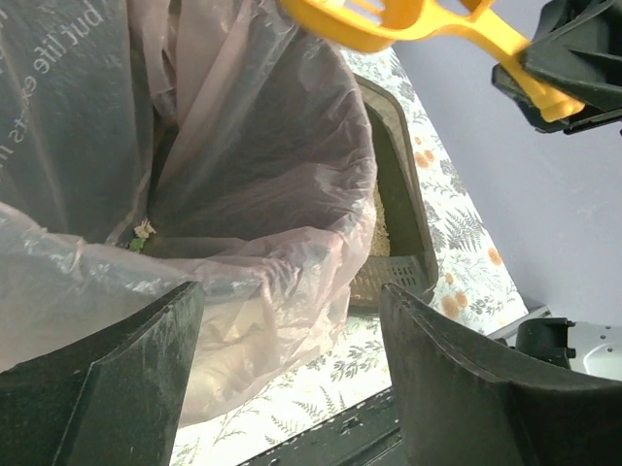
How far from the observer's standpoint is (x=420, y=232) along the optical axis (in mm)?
583

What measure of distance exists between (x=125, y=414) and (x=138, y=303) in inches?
2.57

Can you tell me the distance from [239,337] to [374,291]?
33.4cm

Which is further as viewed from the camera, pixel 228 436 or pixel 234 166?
pixel 228 436

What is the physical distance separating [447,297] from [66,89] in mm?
604

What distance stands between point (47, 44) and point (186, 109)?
0.108 metres

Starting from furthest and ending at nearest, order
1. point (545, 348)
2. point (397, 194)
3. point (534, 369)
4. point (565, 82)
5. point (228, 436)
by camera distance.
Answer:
point (397, 194) → point (545, 348) → point (228, 436) → point (565, 82) → point (534, 369)

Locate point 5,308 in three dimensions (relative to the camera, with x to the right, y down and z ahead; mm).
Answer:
(-114, 28, 150)

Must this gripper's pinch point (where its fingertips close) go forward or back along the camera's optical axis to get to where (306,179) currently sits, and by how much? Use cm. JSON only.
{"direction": "forward", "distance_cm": 11.0}

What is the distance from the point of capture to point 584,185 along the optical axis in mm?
786

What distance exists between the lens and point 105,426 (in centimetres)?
7.5

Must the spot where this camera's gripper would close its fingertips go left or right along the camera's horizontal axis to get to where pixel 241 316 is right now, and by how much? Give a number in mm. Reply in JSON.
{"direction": "left", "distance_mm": 22}

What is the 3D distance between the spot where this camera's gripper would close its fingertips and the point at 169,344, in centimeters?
4.9

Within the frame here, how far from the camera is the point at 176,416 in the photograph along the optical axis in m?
0.120

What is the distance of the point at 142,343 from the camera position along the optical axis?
9.3cm

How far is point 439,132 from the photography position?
3.272ft

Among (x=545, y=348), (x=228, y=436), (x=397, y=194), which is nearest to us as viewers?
(x=228, y=436)

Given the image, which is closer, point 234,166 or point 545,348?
point 234,166

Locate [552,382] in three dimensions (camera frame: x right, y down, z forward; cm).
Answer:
(3.8, 2.3, 6.5)

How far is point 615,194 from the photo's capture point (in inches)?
29.55

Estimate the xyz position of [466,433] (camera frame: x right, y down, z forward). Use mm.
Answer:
(29, 37, 77)

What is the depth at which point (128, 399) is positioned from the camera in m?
0.086

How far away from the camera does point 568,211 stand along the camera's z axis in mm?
813

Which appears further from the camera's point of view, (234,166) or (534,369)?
(234,166)

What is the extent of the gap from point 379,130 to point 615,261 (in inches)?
19.59

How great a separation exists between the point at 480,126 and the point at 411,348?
36.23 inches

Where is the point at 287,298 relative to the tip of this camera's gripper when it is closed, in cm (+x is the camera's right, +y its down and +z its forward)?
(-0.3, 0.8, 3.3)
